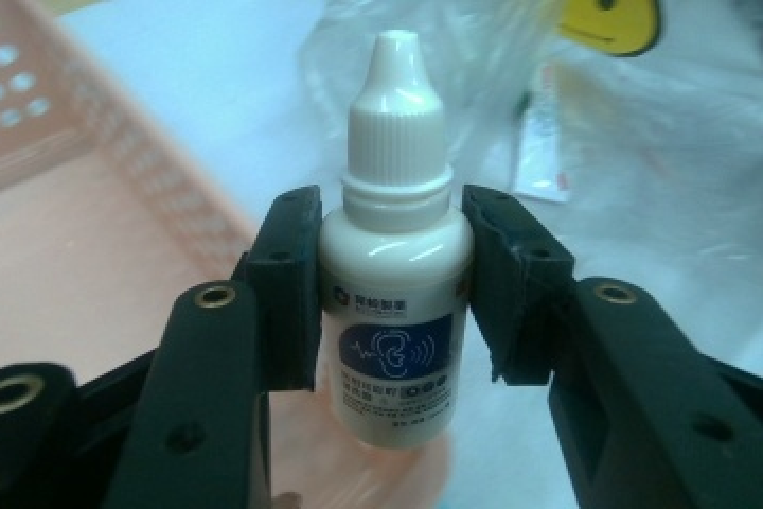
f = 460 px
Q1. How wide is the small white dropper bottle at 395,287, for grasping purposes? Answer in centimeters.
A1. 3.3

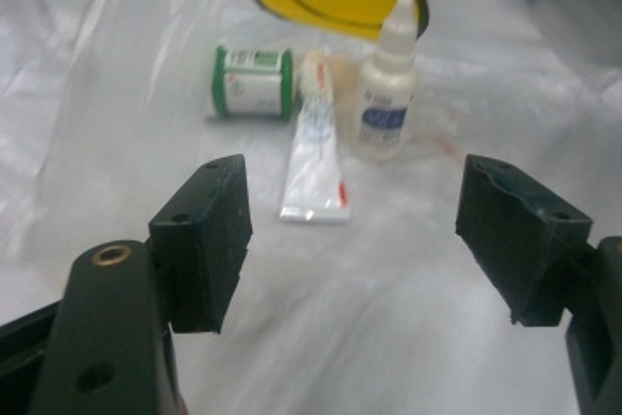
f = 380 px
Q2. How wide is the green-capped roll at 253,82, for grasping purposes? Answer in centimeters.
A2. 4.3

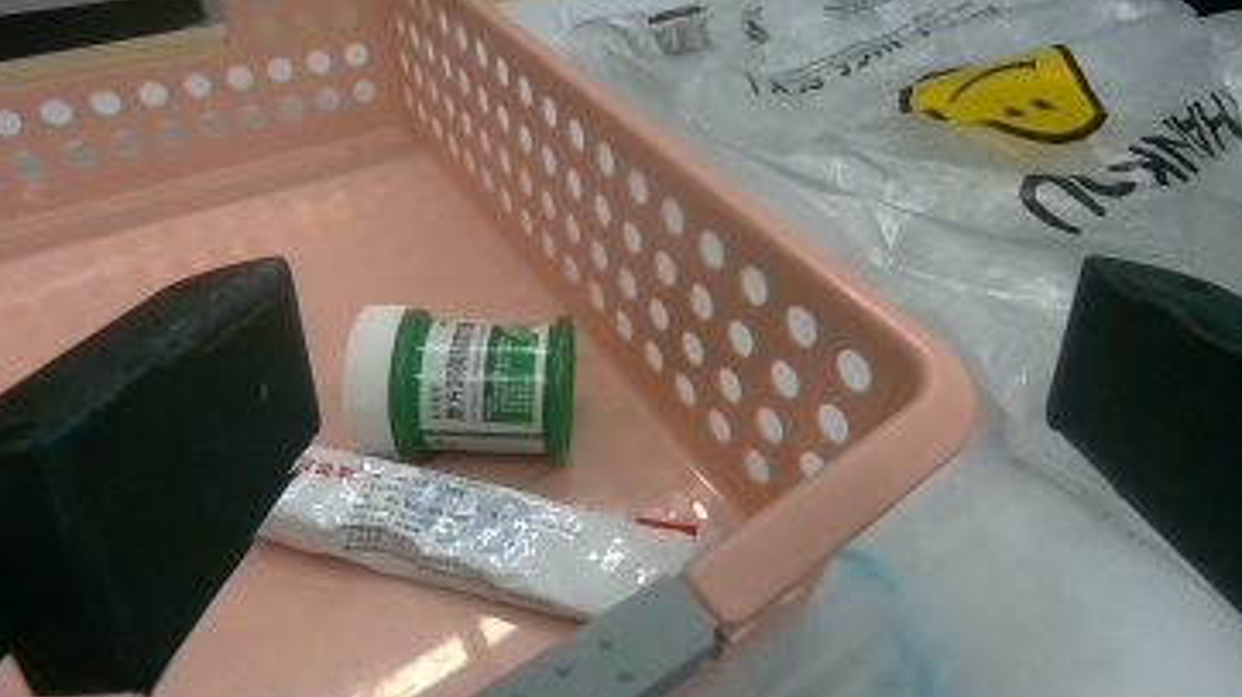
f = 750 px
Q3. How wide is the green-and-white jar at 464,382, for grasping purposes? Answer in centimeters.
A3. 3.3

